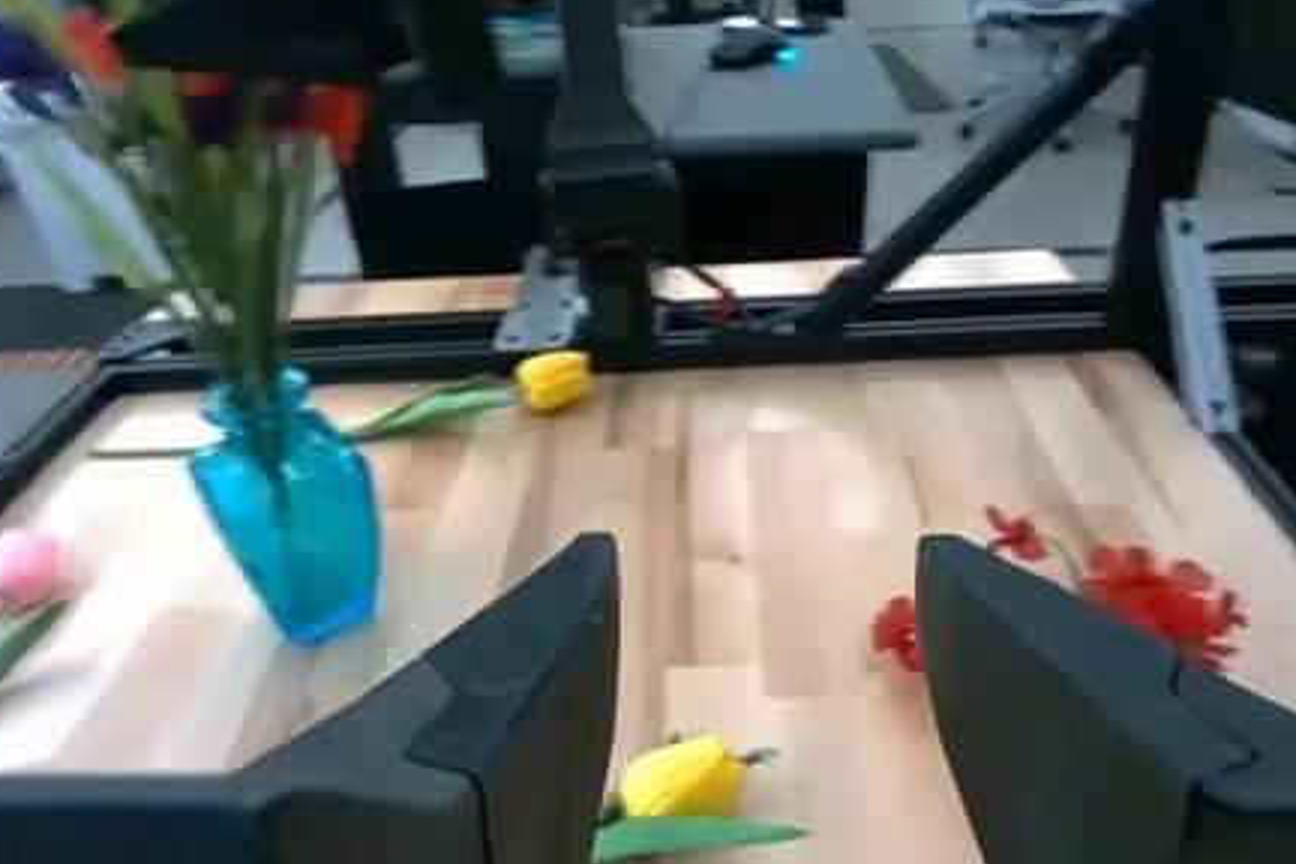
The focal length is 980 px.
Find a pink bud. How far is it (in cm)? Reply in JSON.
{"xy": [19, 577], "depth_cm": 49.1}
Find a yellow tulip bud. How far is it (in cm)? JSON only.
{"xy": [685, 775], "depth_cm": 35.9}
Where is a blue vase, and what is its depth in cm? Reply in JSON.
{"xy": [298, 529], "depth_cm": 43.6}
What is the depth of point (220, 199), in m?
0.377
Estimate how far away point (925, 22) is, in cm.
495.6
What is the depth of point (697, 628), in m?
0.465
